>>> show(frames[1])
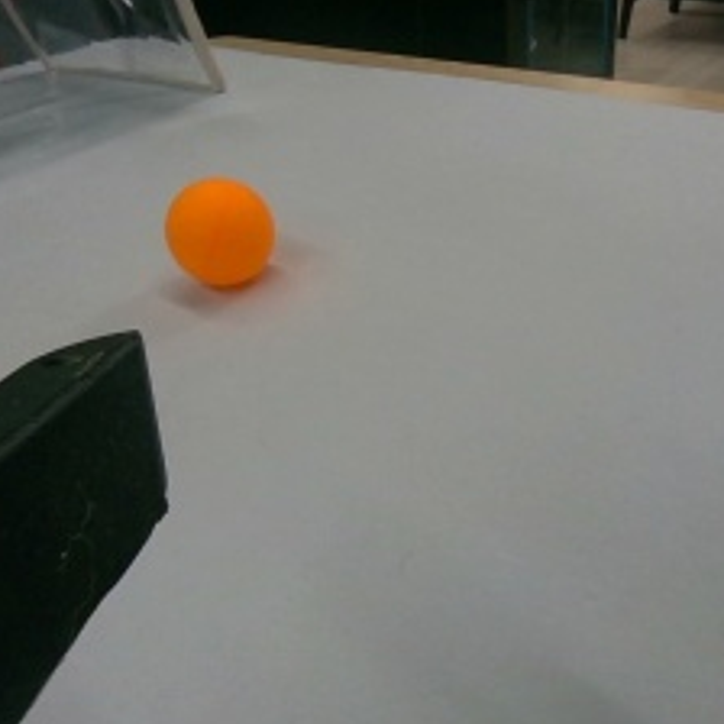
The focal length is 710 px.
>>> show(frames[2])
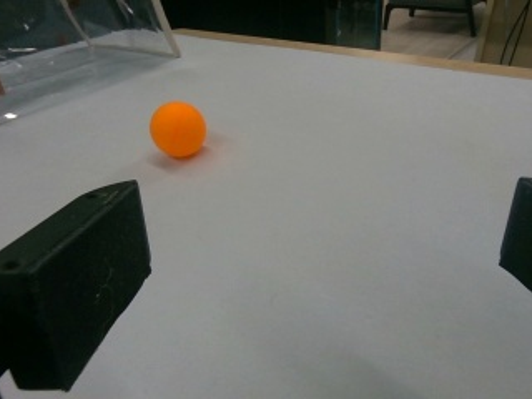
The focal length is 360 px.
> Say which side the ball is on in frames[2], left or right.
Left.
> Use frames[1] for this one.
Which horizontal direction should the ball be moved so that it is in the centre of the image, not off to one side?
Right.
